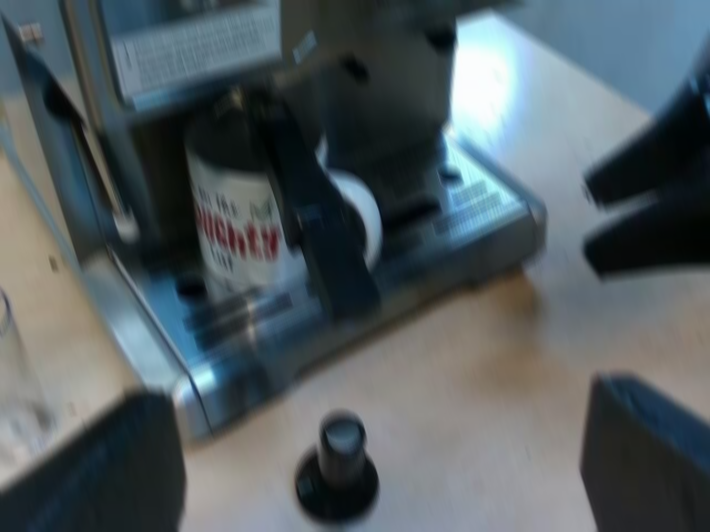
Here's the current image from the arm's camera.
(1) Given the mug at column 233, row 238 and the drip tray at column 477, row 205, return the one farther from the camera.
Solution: The drip tray
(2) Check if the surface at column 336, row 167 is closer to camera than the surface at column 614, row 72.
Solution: Yes
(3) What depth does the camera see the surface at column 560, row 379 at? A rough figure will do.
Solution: About 47 cm
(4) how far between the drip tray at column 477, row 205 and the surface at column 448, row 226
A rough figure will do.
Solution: About 3 cm
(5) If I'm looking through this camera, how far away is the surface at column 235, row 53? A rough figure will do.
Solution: About 27 cm
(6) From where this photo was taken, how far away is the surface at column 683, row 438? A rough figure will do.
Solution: About 9 cm
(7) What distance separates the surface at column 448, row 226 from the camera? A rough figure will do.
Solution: About 48 cm
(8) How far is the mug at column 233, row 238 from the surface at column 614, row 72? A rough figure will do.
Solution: About 115 cm
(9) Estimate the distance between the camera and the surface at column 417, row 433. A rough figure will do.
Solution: About 43 cm
